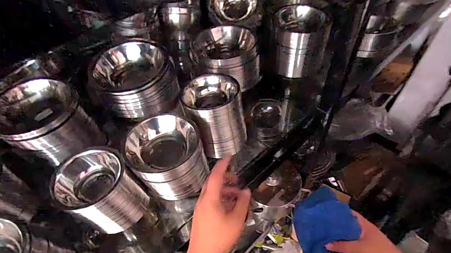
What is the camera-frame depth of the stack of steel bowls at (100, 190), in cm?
45.0
